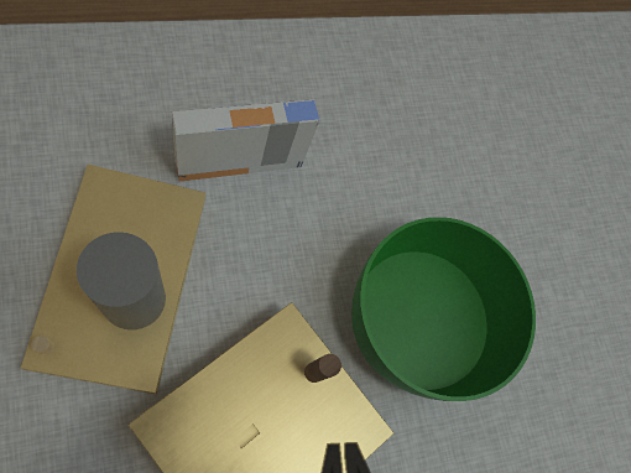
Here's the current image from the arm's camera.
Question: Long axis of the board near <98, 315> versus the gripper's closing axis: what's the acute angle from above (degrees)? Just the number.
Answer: 79

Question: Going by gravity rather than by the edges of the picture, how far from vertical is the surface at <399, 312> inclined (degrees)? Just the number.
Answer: 90

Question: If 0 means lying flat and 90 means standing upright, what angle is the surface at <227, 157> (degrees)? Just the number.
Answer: 90

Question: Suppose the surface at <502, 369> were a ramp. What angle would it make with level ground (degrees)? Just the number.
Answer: 84

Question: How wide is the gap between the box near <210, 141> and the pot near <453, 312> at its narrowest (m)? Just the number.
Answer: 0.08

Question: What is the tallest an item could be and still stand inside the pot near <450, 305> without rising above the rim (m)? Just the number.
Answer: 0.05

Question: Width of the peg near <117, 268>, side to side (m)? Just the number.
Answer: 0.04

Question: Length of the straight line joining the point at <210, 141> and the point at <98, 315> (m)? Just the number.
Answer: 0.13

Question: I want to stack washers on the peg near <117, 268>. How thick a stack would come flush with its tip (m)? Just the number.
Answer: 0.07

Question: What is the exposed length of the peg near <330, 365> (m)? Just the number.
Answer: 0.04

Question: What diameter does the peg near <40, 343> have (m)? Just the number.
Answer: 0.01

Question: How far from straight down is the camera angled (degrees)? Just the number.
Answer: 24

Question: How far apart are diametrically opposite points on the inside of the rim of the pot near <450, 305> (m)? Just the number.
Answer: 0.12

